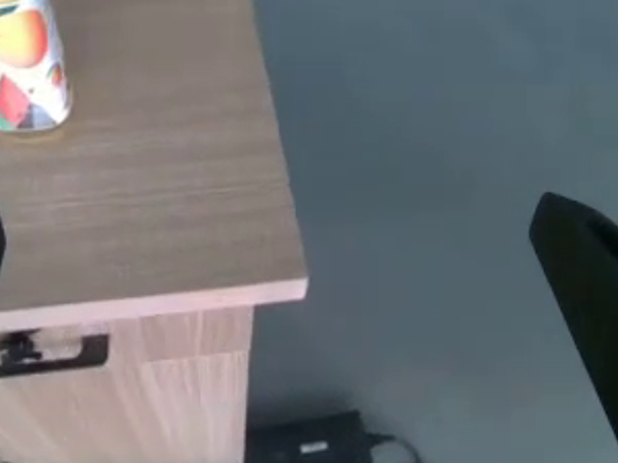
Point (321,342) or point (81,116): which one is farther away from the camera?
Probably point (321,342).

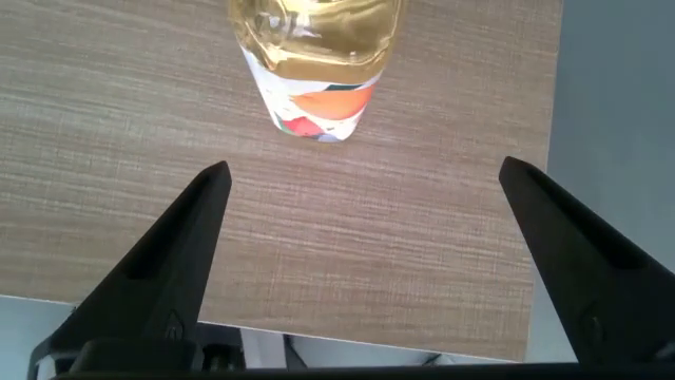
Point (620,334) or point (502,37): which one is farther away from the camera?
Probably point (502,37).

